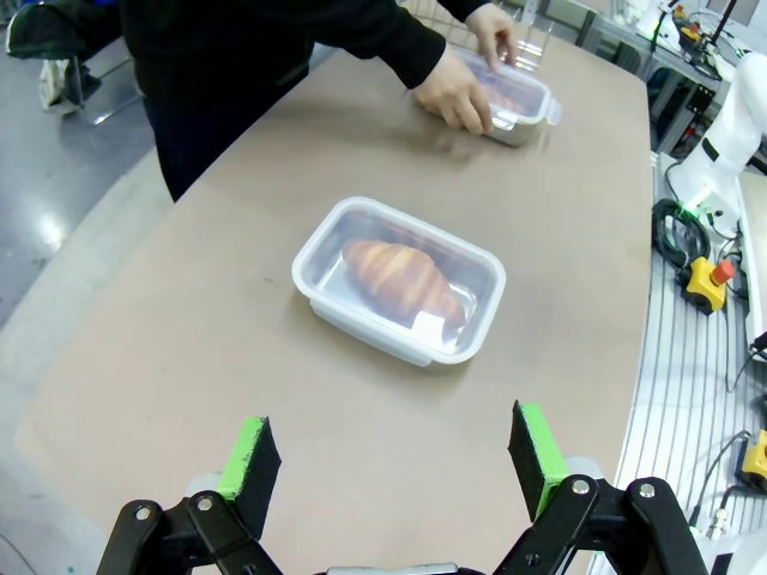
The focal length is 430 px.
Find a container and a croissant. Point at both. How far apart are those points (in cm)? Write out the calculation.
Container: at (357, 286), depth ≈ 47.2 cm
Croissant: at (403, 280), depth ≈ 46.9 cm
Difference across the image ≈ 5.0 cm
Depth difference = 47.2 - 46.9 = 0.3 cm
Straight-line distance = sqrt(difference across the image^2 + depth difference^2) = sqrt(5.0^2 + 0.3^2) = 5.0 cm
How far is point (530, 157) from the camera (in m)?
0.62
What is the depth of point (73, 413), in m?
0.36
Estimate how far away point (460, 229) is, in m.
0.53
